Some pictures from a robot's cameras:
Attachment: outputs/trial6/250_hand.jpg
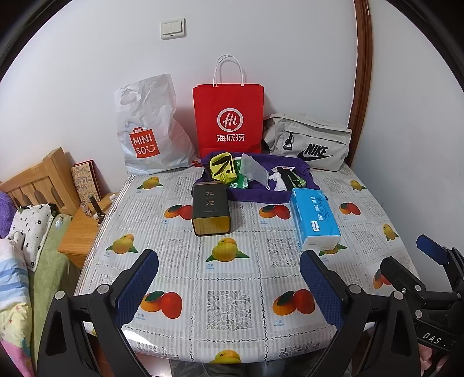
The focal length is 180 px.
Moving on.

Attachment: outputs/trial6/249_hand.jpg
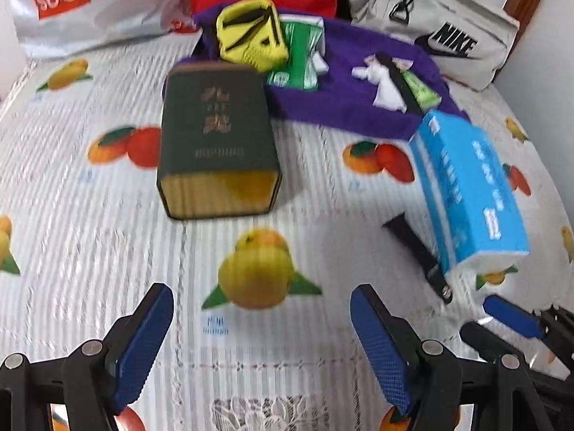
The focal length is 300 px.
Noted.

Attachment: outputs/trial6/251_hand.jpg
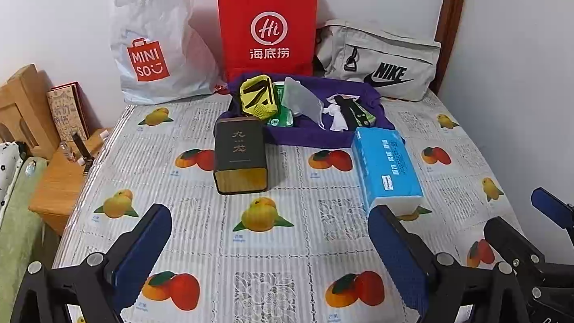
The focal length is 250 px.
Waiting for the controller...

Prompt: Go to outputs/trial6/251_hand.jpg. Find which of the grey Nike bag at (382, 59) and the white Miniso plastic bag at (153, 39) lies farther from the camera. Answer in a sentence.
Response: The grey Nike bag is more distant.

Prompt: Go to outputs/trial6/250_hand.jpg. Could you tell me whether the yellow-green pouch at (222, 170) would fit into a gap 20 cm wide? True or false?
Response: true

